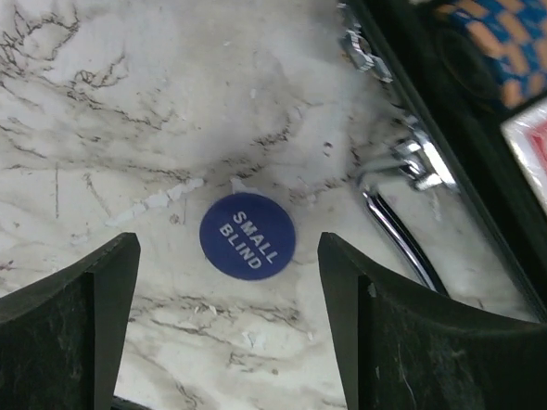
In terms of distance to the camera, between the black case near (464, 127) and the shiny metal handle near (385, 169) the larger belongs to the shiny metal handle.
